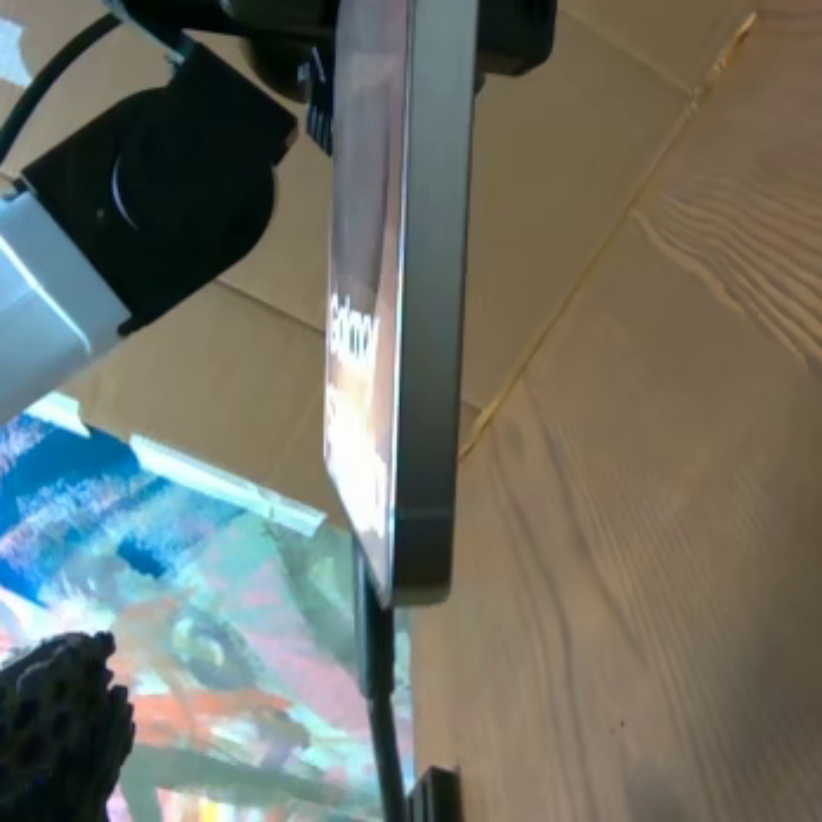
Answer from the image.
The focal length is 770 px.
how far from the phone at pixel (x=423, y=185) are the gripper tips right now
59 mm

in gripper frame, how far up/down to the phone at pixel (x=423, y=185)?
56 mm up

